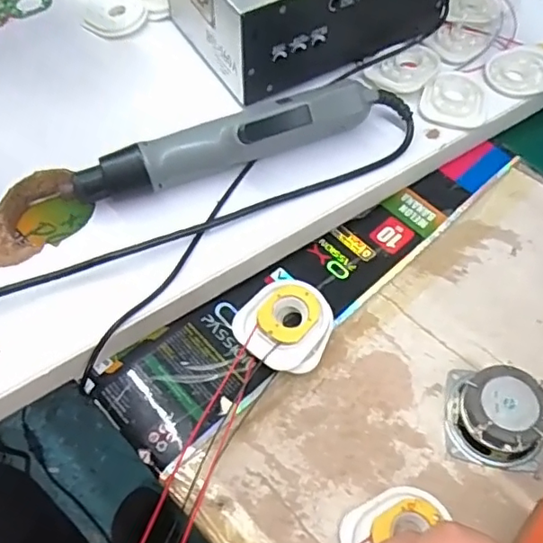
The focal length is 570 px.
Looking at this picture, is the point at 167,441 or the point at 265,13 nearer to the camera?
the point at 167,441

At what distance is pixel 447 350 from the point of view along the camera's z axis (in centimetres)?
36.0

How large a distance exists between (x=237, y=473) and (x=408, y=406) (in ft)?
0.356

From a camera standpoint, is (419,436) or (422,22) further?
(422,22)

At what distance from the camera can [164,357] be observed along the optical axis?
0.350 metres

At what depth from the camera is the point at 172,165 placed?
354mm

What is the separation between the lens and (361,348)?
36.0 cm

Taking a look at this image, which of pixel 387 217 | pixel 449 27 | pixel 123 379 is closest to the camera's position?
pixel 123 379

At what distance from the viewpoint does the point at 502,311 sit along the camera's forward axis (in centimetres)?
37.4

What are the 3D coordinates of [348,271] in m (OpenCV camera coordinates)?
(0.053, 0.000, 0.390)

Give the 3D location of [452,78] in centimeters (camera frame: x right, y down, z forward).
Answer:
(14.0, -14.9, 43.8)

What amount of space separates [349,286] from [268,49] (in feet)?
0.558

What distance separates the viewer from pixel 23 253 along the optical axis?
35.6 cm

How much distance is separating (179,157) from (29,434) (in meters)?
0.869

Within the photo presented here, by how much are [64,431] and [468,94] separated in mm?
918

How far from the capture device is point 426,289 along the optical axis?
0.385m

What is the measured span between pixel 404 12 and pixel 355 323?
0.813 feet

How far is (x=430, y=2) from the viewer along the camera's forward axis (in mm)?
439

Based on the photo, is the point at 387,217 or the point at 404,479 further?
the point at 387,217

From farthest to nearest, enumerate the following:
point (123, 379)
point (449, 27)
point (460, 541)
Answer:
point (449, 27)
point (123, 379)
point (460, 541)

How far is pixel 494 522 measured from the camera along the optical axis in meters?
0.306

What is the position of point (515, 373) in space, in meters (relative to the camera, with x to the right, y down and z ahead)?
(0.138, 0.058, 0.321)

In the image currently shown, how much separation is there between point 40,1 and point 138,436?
15.20 inches
